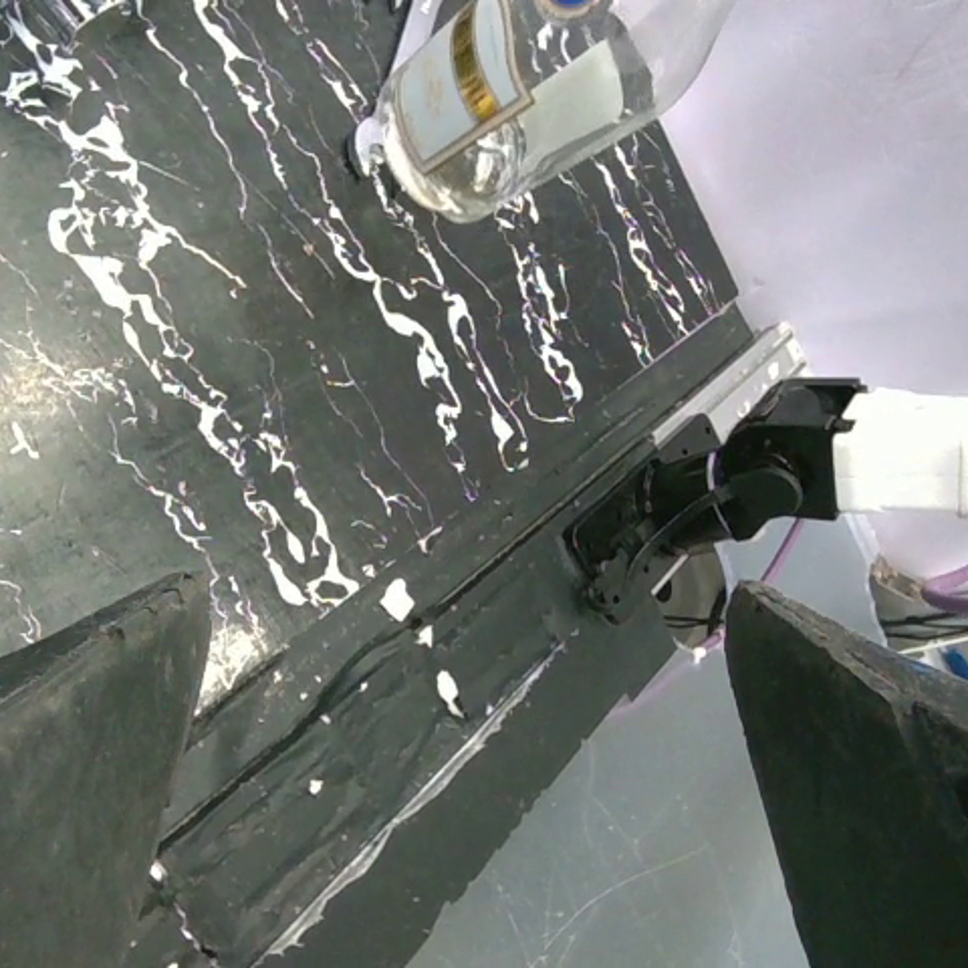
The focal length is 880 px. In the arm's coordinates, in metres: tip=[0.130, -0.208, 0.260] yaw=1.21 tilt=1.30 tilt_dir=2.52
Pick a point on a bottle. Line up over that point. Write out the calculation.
Bottle: at (545, 75)
Where the gripper would land: (25, 693)
Offset right in the image ≈ 0.127 m
Offset up in the image ≈ 0.259 m
Image right, in the arm's axes = (cos(yaw), sin(yaw)) = (cos(1.21), sin(1.21)) = (0.353, 0.936)
Image up, in the arm's axes = (-sin(yaw), cos(yaw)) = (-0.936, 0.353)
Move = offset right * image right + offset up * image up = 0.127 * (0.353, 0.936) + 0.259 * (-0.936, 0.353) = (-0.198, 0.210) m
Goal = tip + move = (0.130, -0.208) + (-0.198, 0.210) = (-0.068, 0.002) m
Length of the move = sqrt((-0.198)^2 + 0.210^2) = 0.289 m
Lined up already (within 0.02 m)? 0.289 >= 0.02, so no
